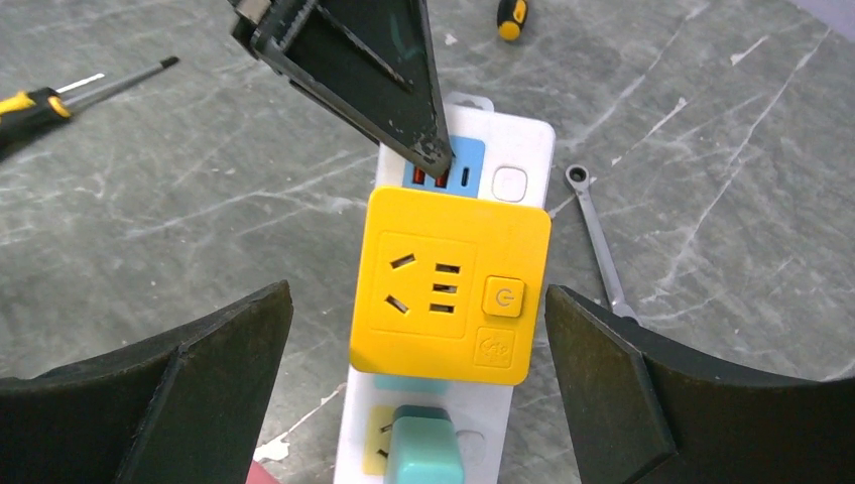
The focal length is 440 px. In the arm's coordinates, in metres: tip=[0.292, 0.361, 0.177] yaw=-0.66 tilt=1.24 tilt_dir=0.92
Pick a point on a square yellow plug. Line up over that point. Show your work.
Square yellow plug: pixel (453, 264)
Going straight down, the gripper lands at: (421, 305)
Gap right in the picture: about 0.012 m
Gap up in the picture: about 0.013 m
Picture right, in the arm's axes = (cos(yaw), sin(yaw)) = (cos(-0.66), sin(-0.66)) = (0.790, -0.613)
Picture up, in the arm's axes = (-sin(yaw), cos(yaw)) = (0.613, 0.790)
Move = gap right * picture right + gap up * picture up = 0.012 * (0.790, -0.613) + 0.013 * (0.613, 0.790) = (0.017, 0.003) m
Target = tip + move = (0.292, 0.361) + (0.017, 0.003) = (0.309, 0.364) m
Length of the move = sqrt(0.017^2 + 0.003^2) = 0.017 m
Already lined up (within 0.02 m)? 0.017 < 0.02, so yes
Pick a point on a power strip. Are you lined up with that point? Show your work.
Power strip: pixel (503, 143)
Going straight down, the gripper lands at: (421, 305)
Gap right in the picture: about 0.036 m
Gap up in the picture: about 0.073 m
Picture right, in the arm's axes = (cos(yaw), sin(yaw)) = (cos(-0.66), sin(-0.66)) = (0.790, -0.613)
Picture up, in the arm's axes = (-sin(yaw), cos(yaw)) = (0.613, 0.790)
Move = gap right * picture right + gap up * picture up = 0.036 * (0.790, -0.613) + 0.073 * (0.613, 0.790) = (0.073, 0.036) m
Target = tip + move = (0.292, 0.361) + (0.073, 0.036) = (0.365, 0.397) m
Length of the move = sqrt(0.073^2 + 0.036^2) = 0.081 m
Lined up (within 0.02 m)? 0.081 >= 0.02, so no
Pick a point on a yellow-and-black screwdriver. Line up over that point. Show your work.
Yellow-and-black screwdriver: pixel (33, 111)
Going straight down, the gripper lands at: (421, 305)
Gap right in the picture: about -0.326 m
Gap up in the picture: about 0.189 m
Picture right, in the arm's axes = (cos(yaw), sin(yaw)) = (cos(-0.66), sin(-0.66)) = (0.790, -0.613)
Picture up, in the arm's axes = (-sin(yaw), cos(yaw)) = (0.613, 0.790)
Move = gap right * picture right + gap up * picture up = -0.326 * (0.790, -0.613) + 0.189 * (0.613, 0.790) = (-0.142, 0.349) m
Target = tip + move = (0.292, 0.361) + (-0.142, 0.349) = (0.150, 0.710) m
Length of the move = sqrt((-0.142)^2 + 0.349^2) = 0.377 m
Already lined up (within 0.02 m)? 0.377 >= 0.02, so no
